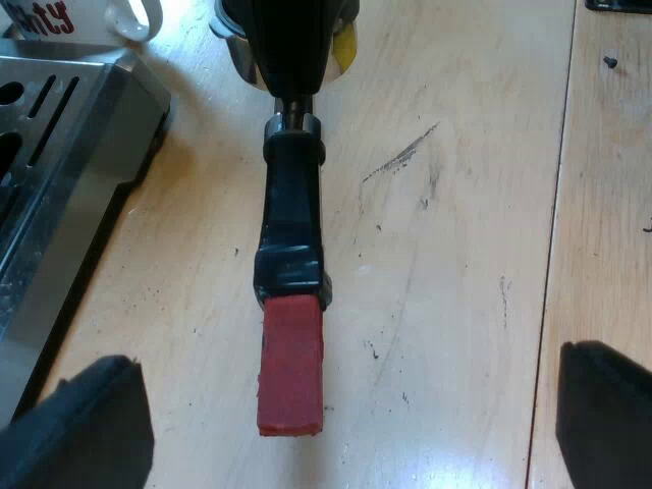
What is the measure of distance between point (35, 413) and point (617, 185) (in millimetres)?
340

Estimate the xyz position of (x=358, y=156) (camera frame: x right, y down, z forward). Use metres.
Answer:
(0.015, -0.065, 0.387)

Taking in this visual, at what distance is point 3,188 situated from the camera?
0.332 meters

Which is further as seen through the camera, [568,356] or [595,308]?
[595,308]

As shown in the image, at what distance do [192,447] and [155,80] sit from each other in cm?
22.6

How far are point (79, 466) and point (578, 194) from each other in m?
0.324

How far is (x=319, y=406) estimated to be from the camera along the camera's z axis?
188mm

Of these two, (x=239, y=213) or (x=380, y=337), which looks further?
(x=239, y=213)

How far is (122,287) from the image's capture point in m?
0.361

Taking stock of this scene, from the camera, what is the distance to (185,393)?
12.82 inches

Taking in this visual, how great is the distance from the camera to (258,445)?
0.308m

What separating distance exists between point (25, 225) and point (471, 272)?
23.5 cm

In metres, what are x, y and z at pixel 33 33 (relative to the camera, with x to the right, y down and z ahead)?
(-0.209, -0.158, 0.433)

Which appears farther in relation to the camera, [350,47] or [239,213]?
[239,213]

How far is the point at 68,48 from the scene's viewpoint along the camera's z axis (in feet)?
1.263

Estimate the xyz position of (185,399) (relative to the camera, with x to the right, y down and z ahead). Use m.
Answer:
(-0.077, 0.073, 0.324)

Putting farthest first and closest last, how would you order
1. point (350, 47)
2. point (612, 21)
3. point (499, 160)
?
point (612, 21) > point (499, 160) > point (350, 47)

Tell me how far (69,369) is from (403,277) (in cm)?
19.0

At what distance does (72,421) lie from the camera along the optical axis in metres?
0.091

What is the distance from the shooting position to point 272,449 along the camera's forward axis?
30.6 cm

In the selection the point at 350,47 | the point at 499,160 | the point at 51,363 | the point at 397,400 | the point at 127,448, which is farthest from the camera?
the point at 499,160

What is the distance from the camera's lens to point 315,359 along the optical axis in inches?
7.69

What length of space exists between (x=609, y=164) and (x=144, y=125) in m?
0.280
